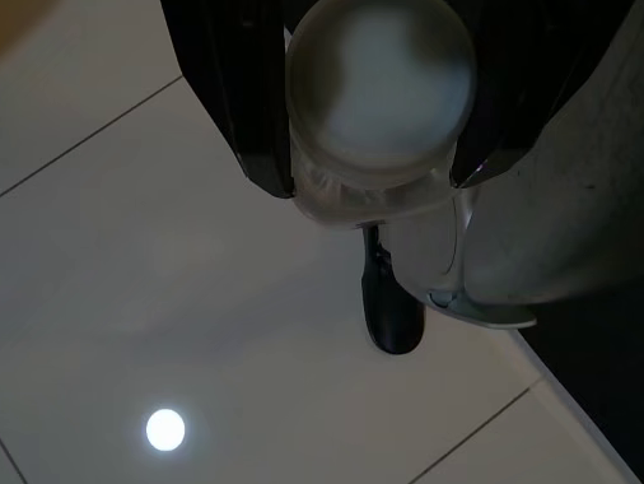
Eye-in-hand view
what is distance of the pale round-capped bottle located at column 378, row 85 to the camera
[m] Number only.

0.094

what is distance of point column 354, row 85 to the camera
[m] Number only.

0.094

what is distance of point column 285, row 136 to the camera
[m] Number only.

0.093

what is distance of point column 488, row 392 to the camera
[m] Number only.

0.577

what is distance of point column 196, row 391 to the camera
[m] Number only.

0.570

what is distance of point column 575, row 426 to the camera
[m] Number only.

0.576

